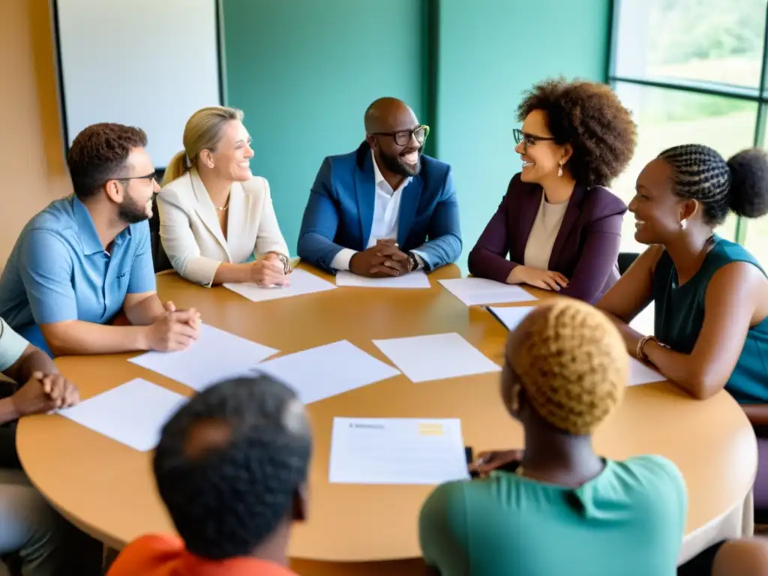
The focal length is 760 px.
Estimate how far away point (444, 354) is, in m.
1.86
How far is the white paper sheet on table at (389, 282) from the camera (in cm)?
247.5
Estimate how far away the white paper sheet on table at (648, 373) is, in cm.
177.7
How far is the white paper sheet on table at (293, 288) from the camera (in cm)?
238.9
